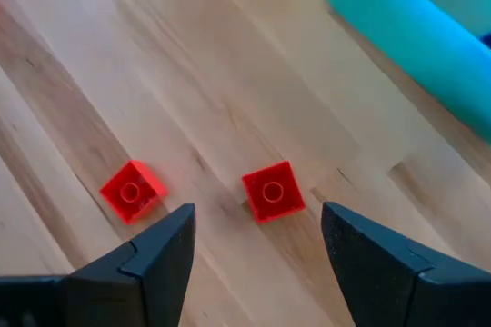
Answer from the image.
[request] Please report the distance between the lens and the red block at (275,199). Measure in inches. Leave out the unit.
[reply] 7.4
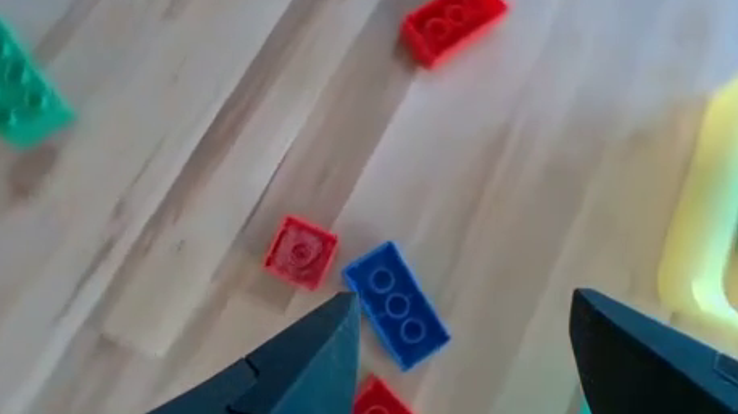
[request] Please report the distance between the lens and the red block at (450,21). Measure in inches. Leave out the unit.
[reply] 12.6
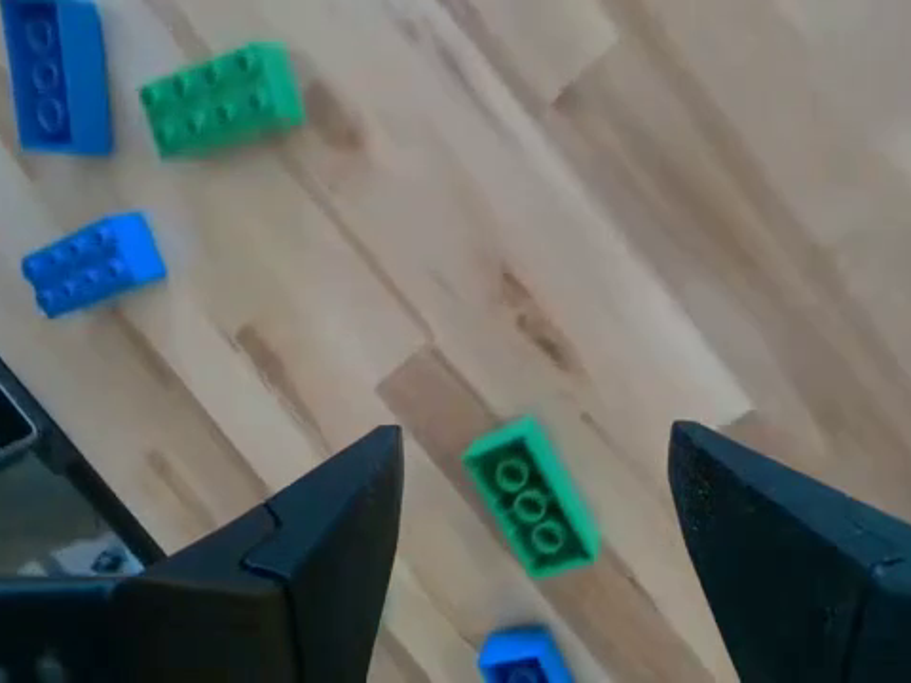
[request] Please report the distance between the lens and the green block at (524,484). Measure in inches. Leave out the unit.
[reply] 10.3
